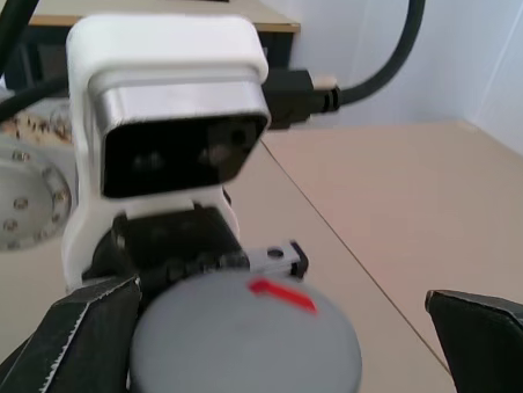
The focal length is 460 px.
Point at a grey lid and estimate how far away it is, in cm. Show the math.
Position in the image: (237, 365)
Edge pixels: (132, 353), (360, 364)
Span in the image = sqrt((360 - 132)^2 + (364 - 353)^2) = 228 px
True span ≈ 4.4 cm
Distance from the camera = focal length * true span / span in the image = 460 * 4.4 / 228 = 8.9 cm
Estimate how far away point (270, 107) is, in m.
0.133
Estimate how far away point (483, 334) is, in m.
0.080
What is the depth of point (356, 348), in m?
0.092
